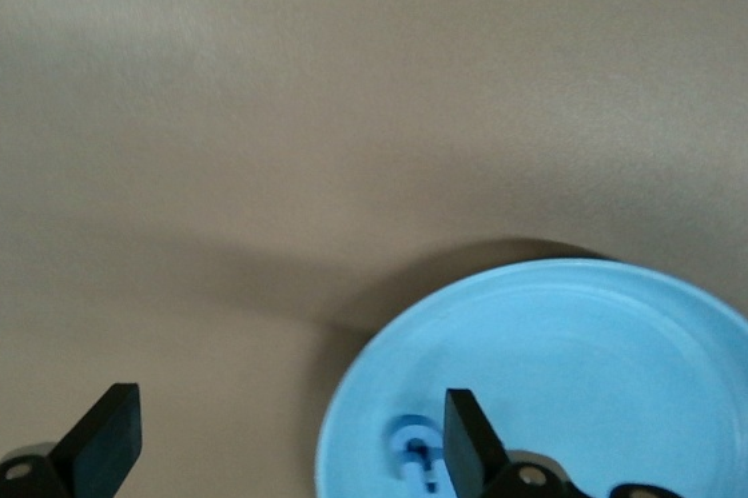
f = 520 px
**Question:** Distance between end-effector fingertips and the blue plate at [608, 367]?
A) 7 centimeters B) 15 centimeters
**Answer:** B)

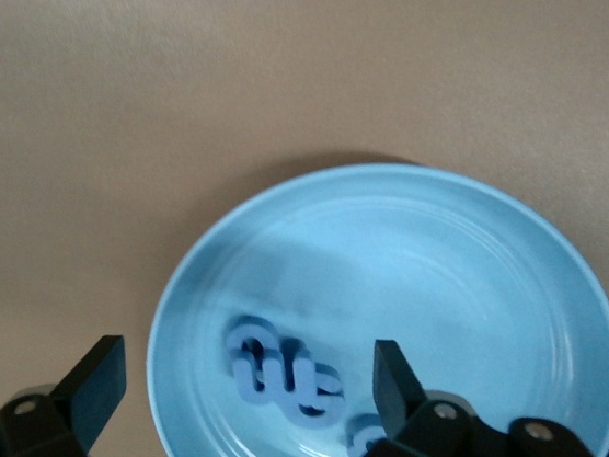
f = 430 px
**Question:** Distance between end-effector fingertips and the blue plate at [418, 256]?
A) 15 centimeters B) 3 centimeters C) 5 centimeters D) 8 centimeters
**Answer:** D)

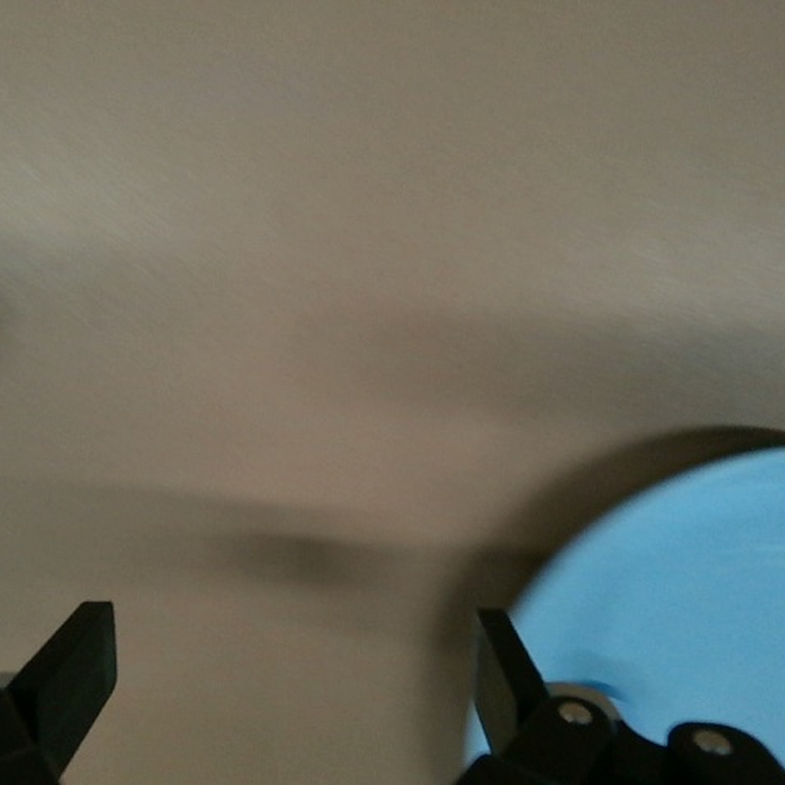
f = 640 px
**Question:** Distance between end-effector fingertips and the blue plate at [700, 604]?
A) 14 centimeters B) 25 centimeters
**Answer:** A)

